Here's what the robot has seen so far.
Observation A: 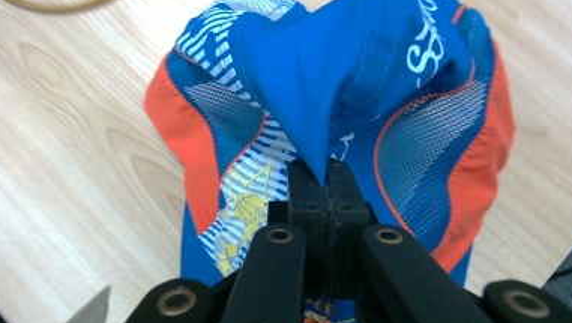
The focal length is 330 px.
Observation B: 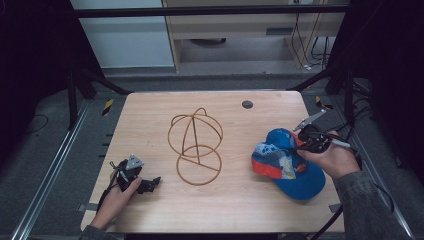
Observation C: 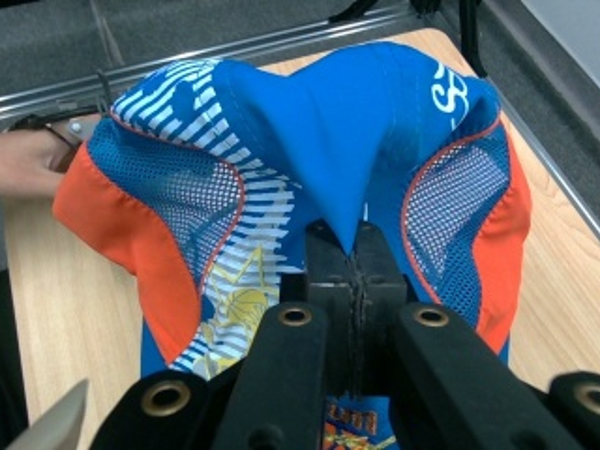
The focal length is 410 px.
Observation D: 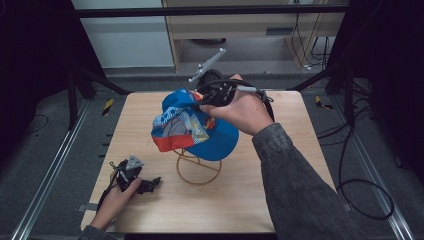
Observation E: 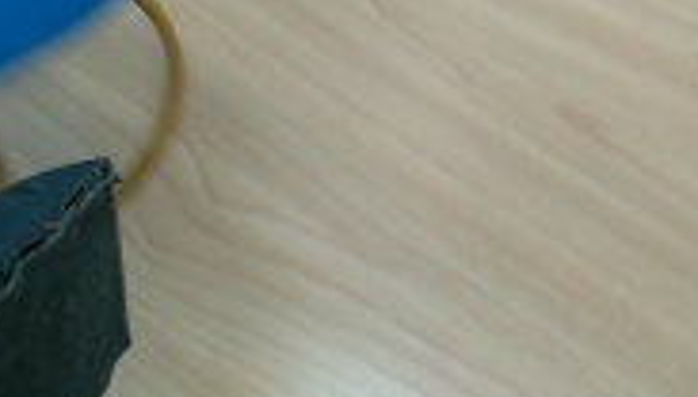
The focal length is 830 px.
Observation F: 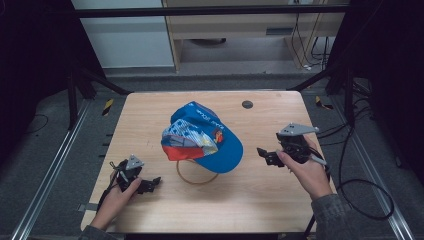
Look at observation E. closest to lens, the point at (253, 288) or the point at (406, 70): The point at (253, 288).
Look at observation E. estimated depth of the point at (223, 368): 24.8 cm.
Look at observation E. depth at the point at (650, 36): 31.7 cm.
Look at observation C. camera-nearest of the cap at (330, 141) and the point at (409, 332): The point at (409, 332).
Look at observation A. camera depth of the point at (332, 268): 8.1 cm.
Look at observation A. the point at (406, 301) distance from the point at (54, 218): 25.0 cm.
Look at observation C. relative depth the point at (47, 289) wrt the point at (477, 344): 33.1 cm.
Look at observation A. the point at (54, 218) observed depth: 22.5 cm.
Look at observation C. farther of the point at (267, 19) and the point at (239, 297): The point at (267, 19).
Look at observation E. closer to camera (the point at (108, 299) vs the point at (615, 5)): The point at (108, 299).
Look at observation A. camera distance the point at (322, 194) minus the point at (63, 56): -15.5 cm.
